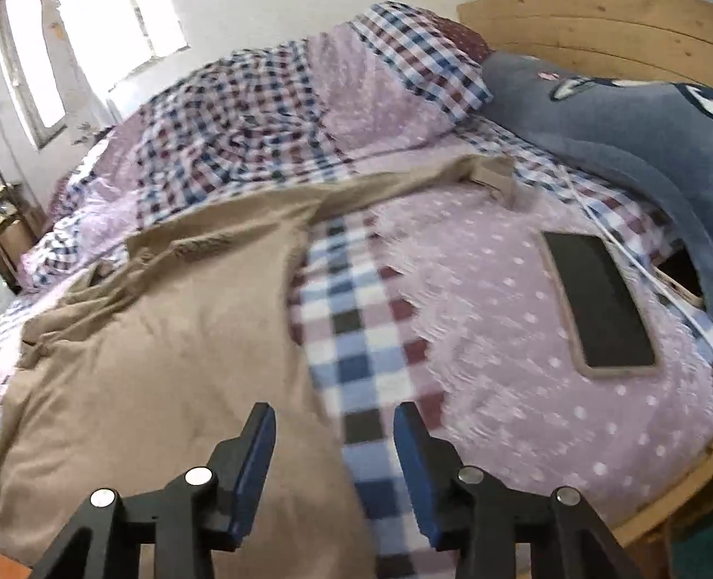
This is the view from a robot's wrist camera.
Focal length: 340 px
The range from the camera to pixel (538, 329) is 229 millimeters.
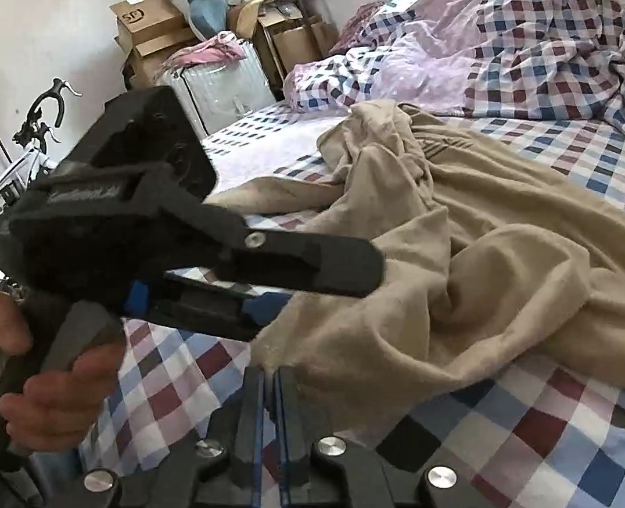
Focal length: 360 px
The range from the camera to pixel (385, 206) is 233 millimeters.
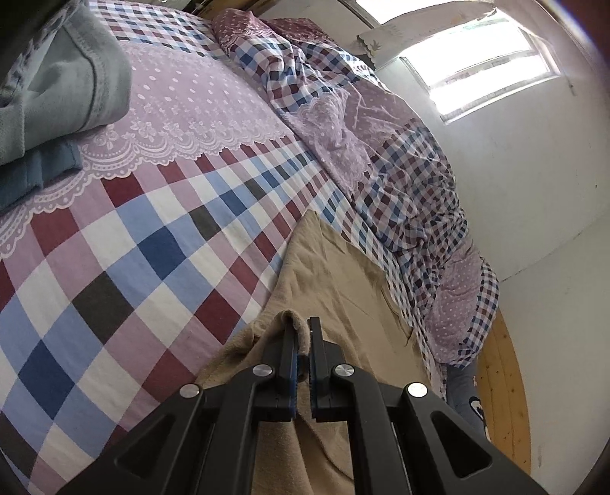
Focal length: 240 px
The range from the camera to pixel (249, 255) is 189 millimeters.
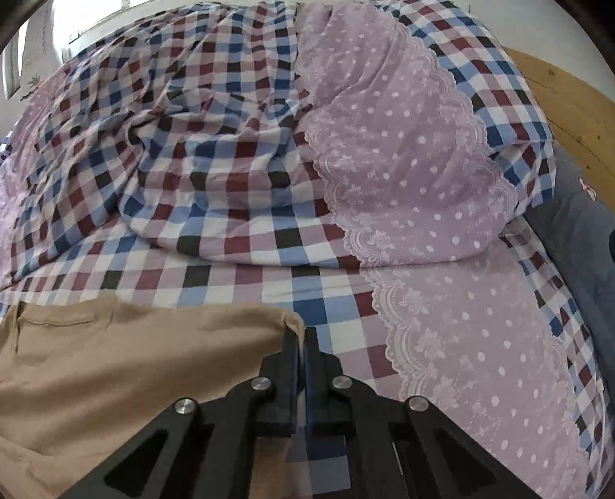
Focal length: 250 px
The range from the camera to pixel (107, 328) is 150 millimeters.
